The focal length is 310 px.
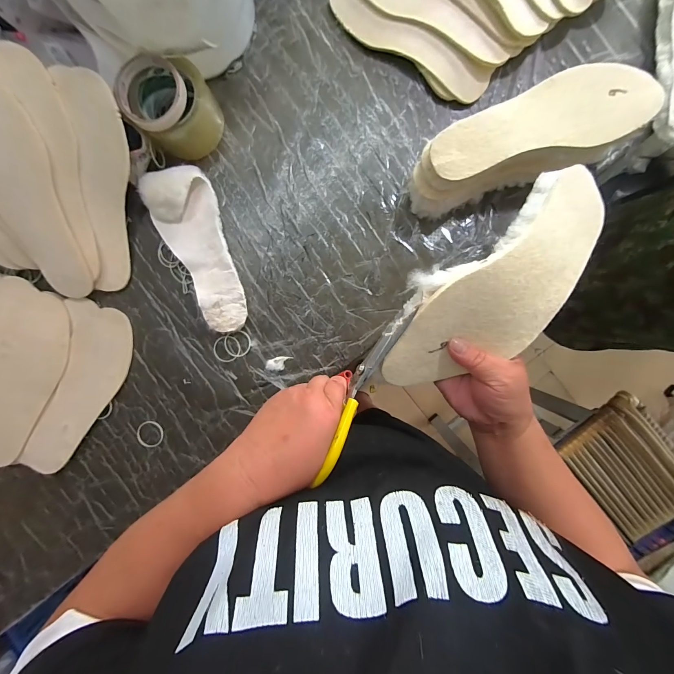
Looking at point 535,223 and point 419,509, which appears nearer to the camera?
point 419,509

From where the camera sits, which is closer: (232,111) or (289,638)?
(289,638)

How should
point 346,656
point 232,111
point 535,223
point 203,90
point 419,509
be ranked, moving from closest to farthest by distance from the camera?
point 346,656
point 419,509
point 535,223
point 203,90
point 232,111

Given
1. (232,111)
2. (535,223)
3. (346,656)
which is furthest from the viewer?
(232,111)

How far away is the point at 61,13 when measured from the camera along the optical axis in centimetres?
37.7

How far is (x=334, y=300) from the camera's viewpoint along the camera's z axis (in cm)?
47.8

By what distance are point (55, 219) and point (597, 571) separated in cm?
69.6

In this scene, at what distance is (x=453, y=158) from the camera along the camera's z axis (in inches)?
14.77

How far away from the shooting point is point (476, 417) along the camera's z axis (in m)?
0.296

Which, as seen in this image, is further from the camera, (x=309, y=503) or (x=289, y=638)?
(x=309, y=503)

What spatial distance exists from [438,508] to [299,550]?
0.336ft

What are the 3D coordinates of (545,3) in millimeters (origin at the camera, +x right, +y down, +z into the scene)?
(269, -430, 401)

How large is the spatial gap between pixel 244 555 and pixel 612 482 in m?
0.822

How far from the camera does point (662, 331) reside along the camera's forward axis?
0.540m

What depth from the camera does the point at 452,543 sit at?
207 millimetres

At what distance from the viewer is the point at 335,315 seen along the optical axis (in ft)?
1.571

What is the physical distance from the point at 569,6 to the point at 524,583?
63.7 centimetres

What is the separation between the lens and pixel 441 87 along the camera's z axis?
1.448 ft

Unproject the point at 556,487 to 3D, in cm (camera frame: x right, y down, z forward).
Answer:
(20.2, 13.9, 28.7)

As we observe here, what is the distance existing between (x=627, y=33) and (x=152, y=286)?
777mm

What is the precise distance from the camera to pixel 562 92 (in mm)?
365

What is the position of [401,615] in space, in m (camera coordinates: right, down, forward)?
(0.036, 0.156, 0.174)

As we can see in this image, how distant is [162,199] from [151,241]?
78 mm
